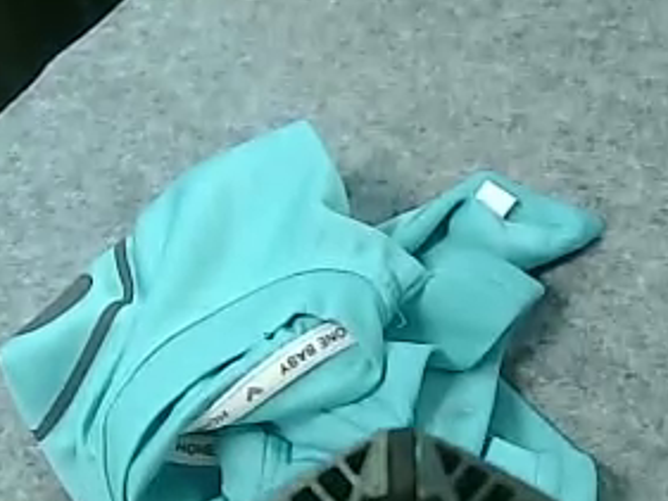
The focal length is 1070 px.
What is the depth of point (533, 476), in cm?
31.3
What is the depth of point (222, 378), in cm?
31.8
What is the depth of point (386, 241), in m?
0.344
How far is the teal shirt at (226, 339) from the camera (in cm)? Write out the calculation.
Actual size: about 16.7 cm
Opposite edges: (0, 360), (521, 314)
Size in pixels = sqrt((521 - 0)^2 + (360 - 314)^2) = 523 px
Distance = focal length * actual size / size in pixels = 1070 * 16.7 / 523 = 34.2 cm
